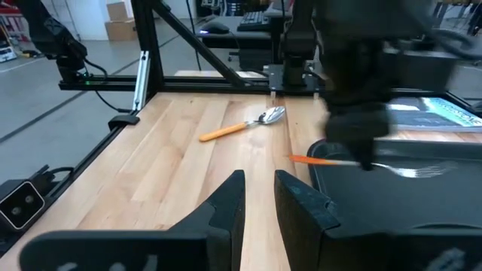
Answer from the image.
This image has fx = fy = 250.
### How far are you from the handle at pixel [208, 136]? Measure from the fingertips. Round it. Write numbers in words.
fourteen inches

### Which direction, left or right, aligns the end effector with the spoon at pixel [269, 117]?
right

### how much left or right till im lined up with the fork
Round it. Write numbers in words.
right: eleven inches

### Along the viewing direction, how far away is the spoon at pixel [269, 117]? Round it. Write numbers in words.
twenty inches

